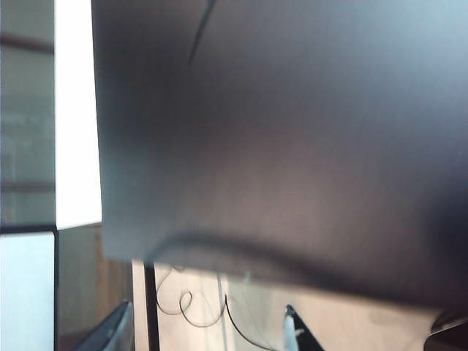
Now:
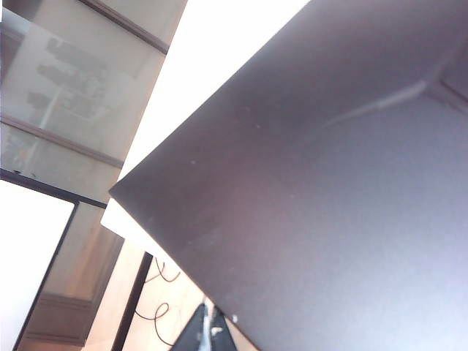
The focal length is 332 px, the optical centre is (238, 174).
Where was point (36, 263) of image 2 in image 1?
[42, 300]
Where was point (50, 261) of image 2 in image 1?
[55, 293]
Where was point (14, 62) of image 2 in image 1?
out of view
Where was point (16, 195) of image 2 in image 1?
out of view
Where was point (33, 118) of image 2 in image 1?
out of view
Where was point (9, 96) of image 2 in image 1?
out of view
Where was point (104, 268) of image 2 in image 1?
[125, 287]
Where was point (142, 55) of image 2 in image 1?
hidden
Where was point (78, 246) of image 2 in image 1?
[92, 277]
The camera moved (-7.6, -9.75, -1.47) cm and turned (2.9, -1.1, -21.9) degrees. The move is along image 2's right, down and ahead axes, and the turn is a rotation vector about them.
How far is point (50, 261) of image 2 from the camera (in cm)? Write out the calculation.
Match in image 1: (55, 293)
Lens distortion: small
Corrected for the turn = (55, 293) rotated by (-2.9, 1.1, 21.9) degrees = (26, 234)
Parallax in y = 234 − 261 = -27 px
Pixels from centre = 234 − 174 = 60 px
Depth = (focal length × move down − pixels from centre × move ahead) ÷ parallax = (332 × (-9.75) − 60 × (-1.47)) ÷ (-27) = (-3237 − (-88.2)) ÷ (-27) = -3148.8 ÷ (-27) = 116.6 cm
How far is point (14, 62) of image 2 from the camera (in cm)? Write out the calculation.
Match in image 1: out of view, so can't triangulate
Depth by eye ≈ 201.8 cm
